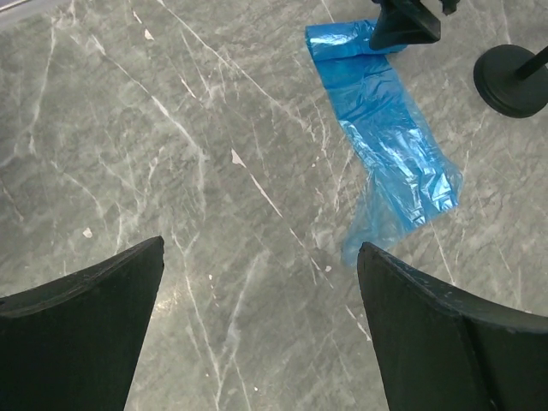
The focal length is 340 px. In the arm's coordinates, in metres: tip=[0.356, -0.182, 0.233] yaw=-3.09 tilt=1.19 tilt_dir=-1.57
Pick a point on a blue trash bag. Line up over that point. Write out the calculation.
Blue trash bag: pixel (413, 184)
Going straight down, the gripper lands at: (243, 284)
Error right in the image ≈ 0.204 m
Error up in the image ≈ 0.123 m
Image right, in the arm's axes = (cos(yaw), sin(yaw)) = (cos(-3.09), sin(-3.09)) = (-0.999, -0.052)
Image up, in the arm's axes = (-sin(yaw), cos(yaw)) = (0.052, -0.999)
Move = error right * image right + error up * image up = 0.204 * (-0.999, -0.052) + 0.123 * (0.052, -0.999) = (-0.197, -0.133) m
New position = tip + move = (0.356, -0.182) + (-0.197, -0.133) = (0.159, -0.315) m
Length of the move = sqrt((-0.197)^2 + (-0.133)^2) = 0.238 m
Lined up before moving (within 0.02 m)? 0.238 >= 0.02, so no
